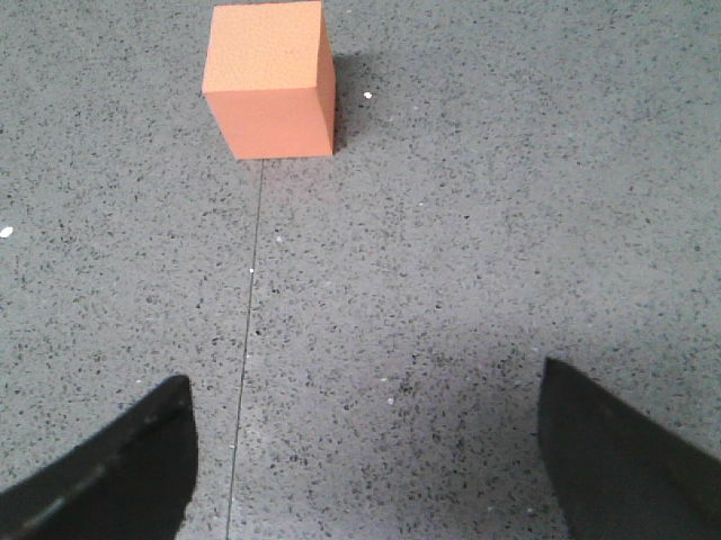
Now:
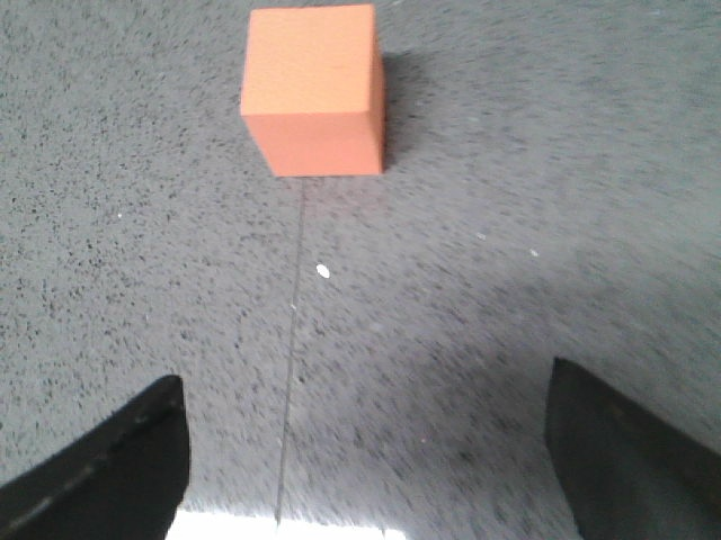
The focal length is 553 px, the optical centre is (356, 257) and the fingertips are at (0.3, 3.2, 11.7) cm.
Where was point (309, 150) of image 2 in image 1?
[265, 129]
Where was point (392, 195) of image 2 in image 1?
[342, 172]
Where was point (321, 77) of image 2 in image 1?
[275, 60]
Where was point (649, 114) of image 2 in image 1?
[567, 100]
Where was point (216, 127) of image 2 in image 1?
[183, 119]
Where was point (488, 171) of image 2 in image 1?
[427, 150]
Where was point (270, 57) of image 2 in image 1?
[230, 45]
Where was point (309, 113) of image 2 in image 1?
[264, 90]
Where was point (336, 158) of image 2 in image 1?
[290, 138]
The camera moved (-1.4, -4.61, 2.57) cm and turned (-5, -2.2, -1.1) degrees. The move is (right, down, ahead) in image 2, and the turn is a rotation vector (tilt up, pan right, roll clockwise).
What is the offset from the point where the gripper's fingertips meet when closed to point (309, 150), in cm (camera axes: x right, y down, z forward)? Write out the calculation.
In image 1: (265, 129)
Lens distortion: small
Without the rotation = (265, 129) rotated by (5, 2.2, 1.1) degrees = (288, 76)
Disparity in y = 76 − 150 = -74 px
Pixels from centre = 76 − 257 = -181 px
Depth = (focal length × move down − pixels from centre × move ahead) ÷ disparity = (553 × (-4.61) − (-181) × 2.57) ÷ (-74) = (-2549.33 − (-465.17)) ÷ (-74) = -2084.16 ÷ (-74) = 28.2 cm
Right of the camera = (x − centre x) × depth ÷ focal length = (309 − 356) × 28.2 ÷ 553 = -2.4 cm
Down from the camera = (y − centre y) × depth ÷ focal length = (150 − 257) × 28.2 ÷ 553 = -5.5 cm
Offset = (right, down, depth) − fingertips = (-2.4, -5.5, 28.2) − (0.3, 3.2, 11.7) = (-2.7, -8.7, 16.5) cm
If I closed now, would that point be between the fingertips? no
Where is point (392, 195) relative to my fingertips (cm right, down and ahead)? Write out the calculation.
In image 1: (342, 172)
Lens distortion: small
Without the rotation = (342, 172) rotated by (5, 2.2, 1.1) degrees = (365, 122)
Disparity in y = 122 − 195 = -73 px
Pixels from centre = 122 − 257 = -135 px
Depth = (focal length × move down − pixels from centre × move ahead) ÷ disparity = (553 × (-4.61) − (-135) × 2.57) ÷ (-73) = (-2549.33 − (-346.95)) ÷ (-73) = -2202.38 ÷ (-73) = 30.2 cm
Right of the camera = (x − centre x) × depth ÷ focal length = (392 − 356) × 30.2 ÷ 553 = 2.0 cm
Down from the camera = (y − centre y) × depth ÷ focal length = (195 − 257) × 30.2 ÷ 553 = -3.4 cm
Offset = (right, down, depth) − fingertips = (2.0, -3.4, 30.2) − (0.3, 3.2, 11.7) = (1.7, -6.6, 18.5) cm
If I closed now, would that point be between the fingertips? no
